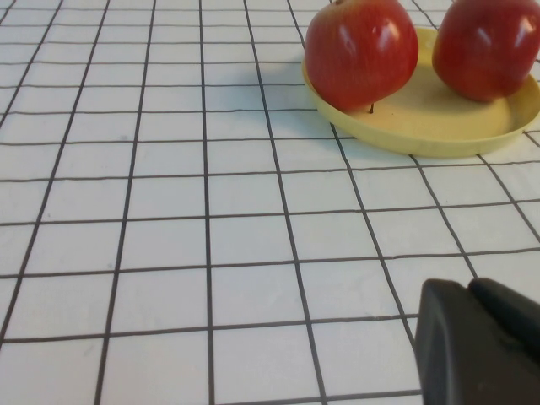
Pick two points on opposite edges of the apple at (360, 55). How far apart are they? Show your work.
Physical size ≈ 7.9 cm
Opposite edges: (305, 55), (418, 55)
Size in pixels = 418 − 305 = 113 px
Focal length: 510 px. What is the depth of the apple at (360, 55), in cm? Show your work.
Depth = focal length × physical size / size in pixels = 510 × 7.9 / 113 = 35.7 cm
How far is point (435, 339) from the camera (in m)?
0.089
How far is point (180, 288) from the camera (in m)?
0.263
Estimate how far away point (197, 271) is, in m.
0.271
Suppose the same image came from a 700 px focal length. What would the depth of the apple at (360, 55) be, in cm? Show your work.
Depth = focal length × physical size / size in pixels = 700 × 7.9 / 113 = 48.9 cm
